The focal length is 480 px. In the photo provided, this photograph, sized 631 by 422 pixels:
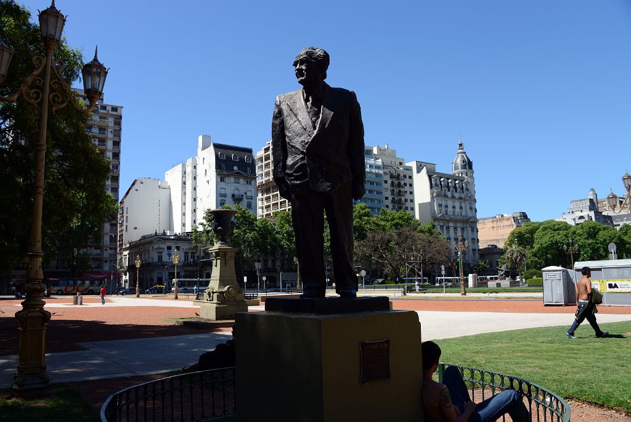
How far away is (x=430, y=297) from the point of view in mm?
40438

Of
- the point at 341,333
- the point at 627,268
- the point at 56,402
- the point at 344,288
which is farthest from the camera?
the point at 627,268

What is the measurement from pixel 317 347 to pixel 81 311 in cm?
3050

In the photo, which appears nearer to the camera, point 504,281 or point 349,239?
point 349,239

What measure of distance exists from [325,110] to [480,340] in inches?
394

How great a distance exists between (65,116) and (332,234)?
47.0 ft

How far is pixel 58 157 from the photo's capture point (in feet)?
50.8

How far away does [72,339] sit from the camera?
48.2 ft

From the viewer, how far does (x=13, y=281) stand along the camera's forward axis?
69625mm

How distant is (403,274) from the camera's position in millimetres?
66625

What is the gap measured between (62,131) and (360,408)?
15.0 metres

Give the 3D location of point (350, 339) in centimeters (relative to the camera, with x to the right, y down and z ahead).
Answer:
(26, 94, 349)

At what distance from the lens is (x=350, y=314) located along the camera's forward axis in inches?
144

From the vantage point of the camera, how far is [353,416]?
3.43 m

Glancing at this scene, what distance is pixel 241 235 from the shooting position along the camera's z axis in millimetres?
65938

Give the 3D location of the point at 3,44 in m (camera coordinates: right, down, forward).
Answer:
(-5.40, -2.87, 8.23)

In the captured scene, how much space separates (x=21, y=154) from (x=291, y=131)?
12.9m

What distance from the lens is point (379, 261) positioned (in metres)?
61.6

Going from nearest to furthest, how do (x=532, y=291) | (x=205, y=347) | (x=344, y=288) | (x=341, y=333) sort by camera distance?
(x=341, y=333) → (x=344, y=288) → (x=205, y=347) → (x=532, y=291)

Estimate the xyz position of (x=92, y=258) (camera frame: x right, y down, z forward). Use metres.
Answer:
(-34.57, 7.30, 73.69)

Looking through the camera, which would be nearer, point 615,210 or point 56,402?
point 56,402

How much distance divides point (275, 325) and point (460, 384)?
68.7 inches
